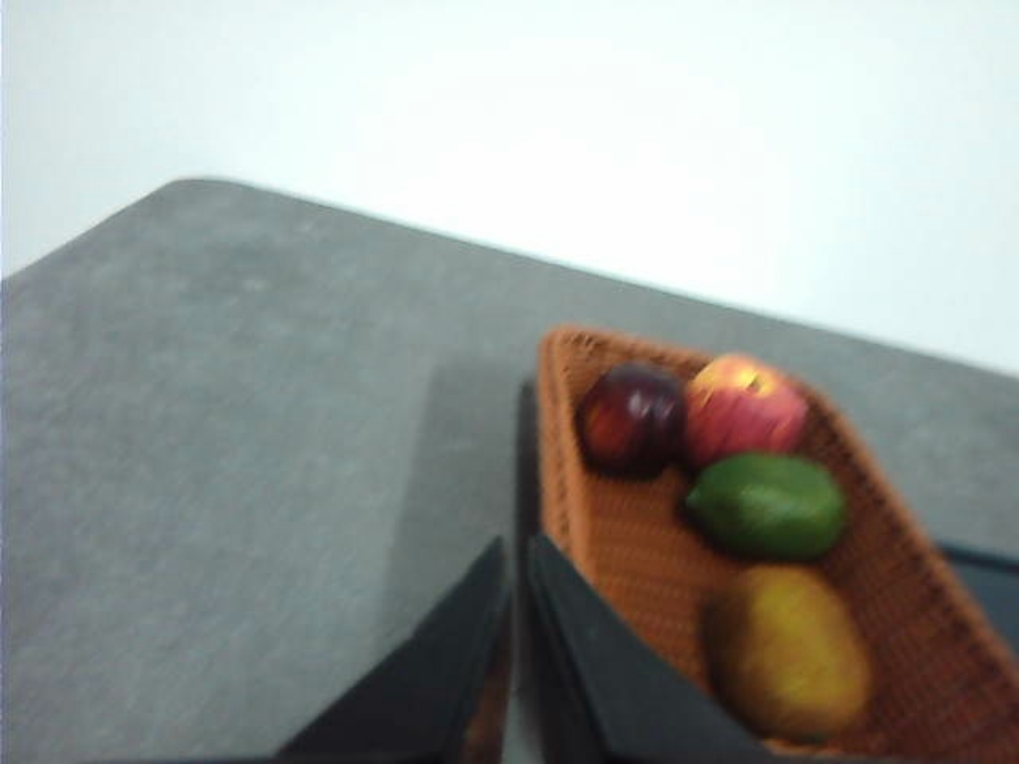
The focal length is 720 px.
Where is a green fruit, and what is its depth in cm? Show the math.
Location: (765, 505)
Edges: (685, 499), (845, 515)
Size in the image = sqrt((845 - 685)^2 + (515 - 499)^2) = 161 px
Actual size ≈ 8.0 cm
Distance from the camera = focal length * actual size / size in the image = 720 * 8.0 / 161 = 35.8 cm
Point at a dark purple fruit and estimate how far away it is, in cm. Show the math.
Location: (632, 419)
Edges: (630, 363), (630, 478)
Size in the image = 478 - 363 = 115 px
Actual size ≈ 6.6 cm
Distance from the camera = focal length * actual size / size in the image = 720 * 6.6 / 115 = 41.3 cm
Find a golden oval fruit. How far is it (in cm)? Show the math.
Location: (790, 650)
Edges: (720, 688), (853, 622)
Size in the image = sqrt((853 - 720)^2 + (688 - 622)^2) = 148 px
Actual size ≈ 6.2 cm
Distance from the camera = focal length * actual size / size in the image = 720 * 6.2 / 148 = 30.2 cm
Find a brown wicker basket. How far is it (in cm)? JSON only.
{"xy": [629, 549], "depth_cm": 37.2}
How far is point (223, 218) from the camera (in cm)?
62.8
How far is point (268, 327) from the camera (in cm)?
48.8
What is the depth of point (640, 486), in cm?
42.3
